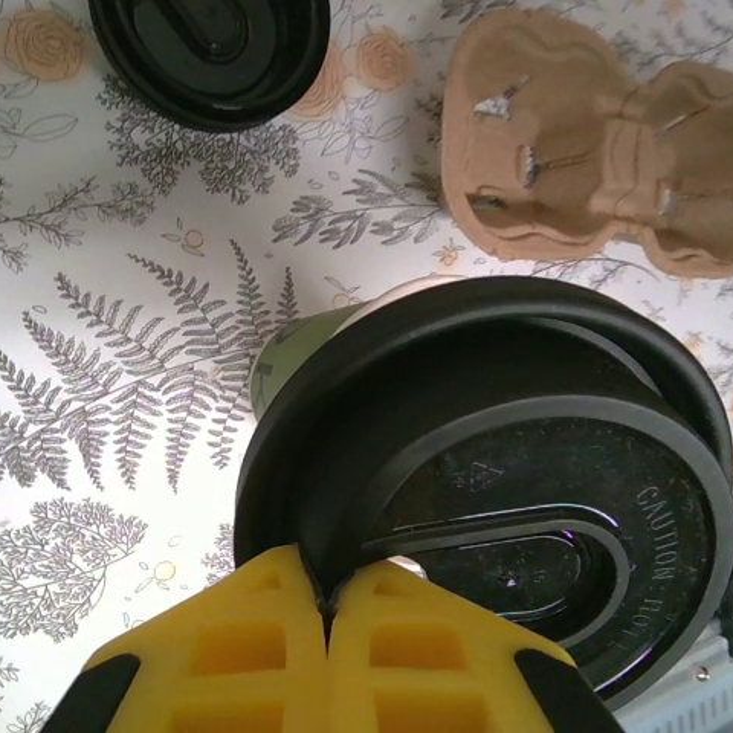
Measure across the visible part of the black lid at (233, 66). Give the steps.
Actual span ≈ 7.9 cm
Edges: (113, 66), (319, 66)
Apparent span = 319 - 113 = 206 px
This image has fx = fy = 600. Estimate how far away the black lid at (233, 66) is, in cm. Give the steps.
Depth = focal length · actual span / apparent span = 600 · 7.9 / 206 = 23.0 cm
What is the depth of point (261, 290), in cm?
26.7
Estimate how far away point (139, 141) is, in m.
0.242
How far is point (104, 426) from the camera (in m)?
0.245
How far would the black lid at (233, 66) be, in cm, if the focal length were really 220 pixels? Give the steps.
Depth = focal length · actual span / apparent span = 220 · 7.9 / 206 = 8.4 cm
